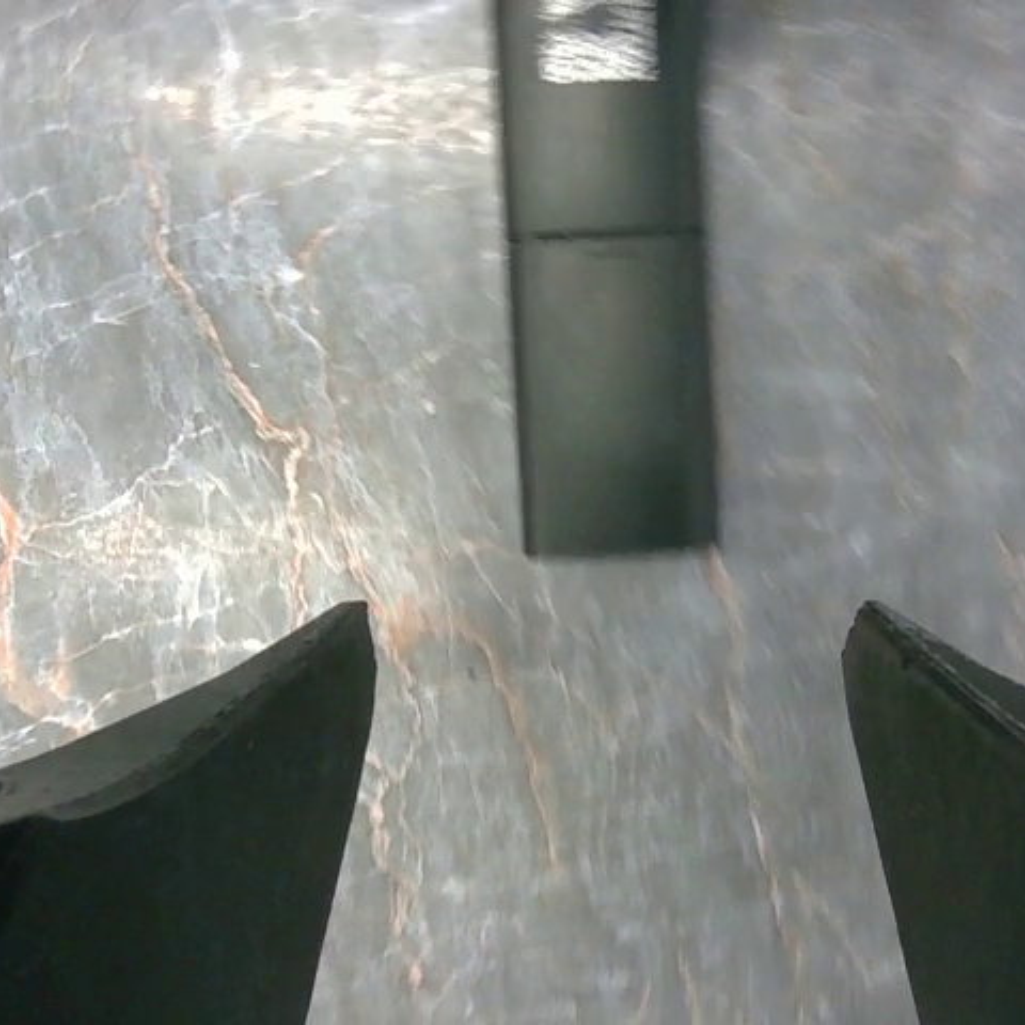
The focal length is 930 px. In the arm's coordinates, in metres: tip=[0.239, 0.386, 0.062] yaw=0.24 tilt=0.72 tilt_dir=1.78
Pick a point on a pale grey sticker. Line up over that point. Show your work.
Pale grey sticker: pixel (594, 48)
Going straight down, the gripper lands at: (606, 565)
Gap right in the image ≈ -0.002 m
Gap up in the image ≈ 0.097 m
Image right, in the arm's axes = (cos(yaw), sin(yaw)) = (cos(0.24), sin(0.24)) = (0.971, 0.238)
Image up, in the arm's axes = (-sin(yaw), cos(yaw)) = (-0.238, 0.971)
Move = gap right × image right + gap up × image up = -0.002 × (0.971, 0.238) + 0.097 × (-0.238, 0.971) = (-0.025, 0.094) m
New position = tip + move = (0.239, 0.386) + (-0.025, 0.094) = (0.214, 0.480) m
Distance to move = √((-0.025)² + 0.094²) = 0.097 m
Lined up before moving (within 0.02 m)? 0.097 ≥ 0.02, so no
